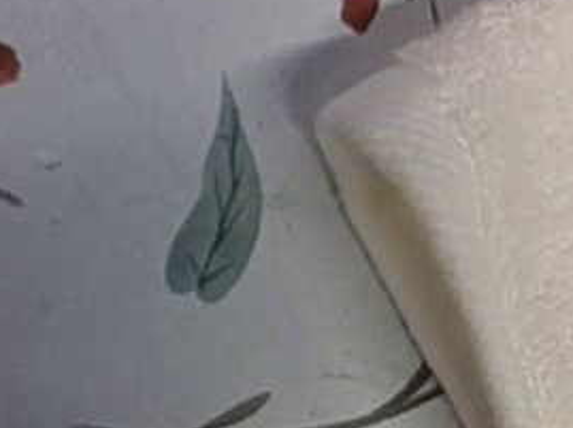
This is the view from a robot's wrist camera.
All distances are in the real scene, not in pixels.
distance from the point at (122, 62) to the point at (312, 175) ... 28mm.
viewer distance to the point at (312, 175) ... 94mm.
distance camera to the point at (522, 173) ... 96mm.
